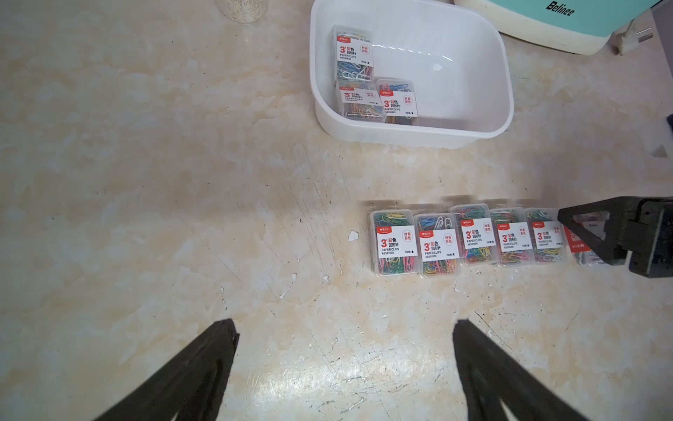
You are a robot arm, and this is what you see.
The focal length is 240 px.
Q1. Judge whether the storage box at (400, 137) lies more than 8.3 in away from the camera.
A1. yes

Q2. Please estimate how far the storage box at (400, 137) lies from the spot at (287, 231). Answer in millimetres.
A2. 163 mm

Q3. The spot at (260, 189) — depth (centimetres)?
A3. 27.0 cm

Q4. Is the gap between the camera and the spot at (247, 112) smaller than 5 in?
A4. no

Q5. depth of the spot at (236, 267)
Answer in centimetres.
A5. 25.1 cm

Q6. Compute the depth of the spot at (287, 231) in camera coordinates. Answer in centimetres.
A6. 26.7 cm

